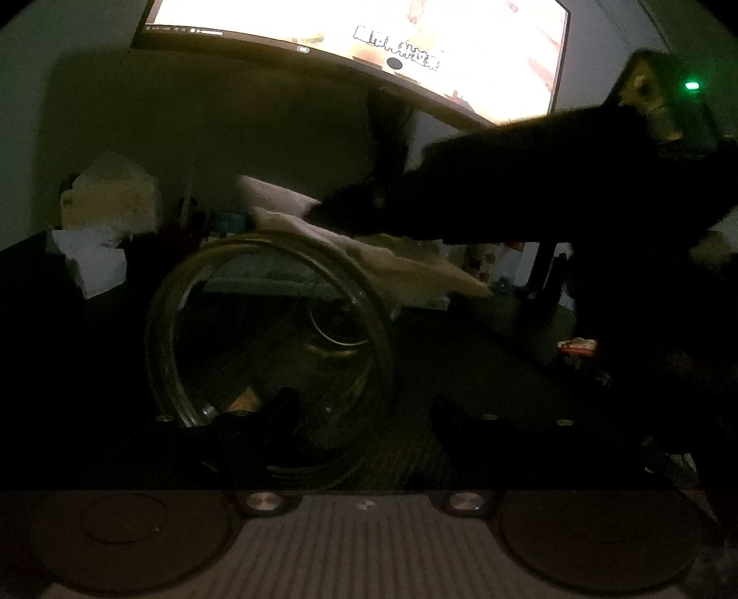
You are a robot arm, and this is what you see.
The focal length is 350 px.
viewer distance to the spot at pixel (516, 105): 43.9 cm
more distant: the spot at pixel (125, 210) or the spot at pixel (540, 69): the spot at pixel (540, 69)
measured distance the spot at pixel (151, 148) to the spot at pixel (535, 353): 68.8 cm
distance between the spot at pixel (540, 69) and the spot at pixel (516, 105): 11.9 cm
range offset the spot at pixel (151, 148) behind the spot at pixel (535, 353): 10.5 cm
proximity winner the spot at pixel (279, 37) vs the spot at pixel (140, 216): the spot at pixel (279, 37)
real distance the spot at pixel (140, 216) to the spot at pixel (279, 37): 29.4 cm
